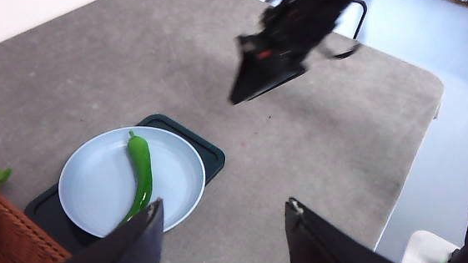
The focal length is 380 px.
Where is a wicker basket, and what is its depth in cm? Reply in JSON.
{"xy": [1, 249], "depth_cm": 46.5}
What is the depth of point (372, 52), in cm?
89.3
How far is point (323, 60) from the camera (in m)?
0.848
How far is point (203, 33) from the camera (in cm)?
87.0
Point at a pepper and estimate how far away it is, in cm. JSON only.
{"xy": [137, 146], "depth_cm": 58.8}
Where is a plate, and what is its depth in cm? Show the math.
Position in the image: (98, 182)
Endpoints: (59, 187), (204, 173)
Size in pixels = sqrt((204 - 59)^2 + (187 - 173)^2) = 146 px
Actual size ≈ 20.4 cm
Depth = focal length * actual size / size in pixels = 380 * 20.4 / 146 = 53.1 cm
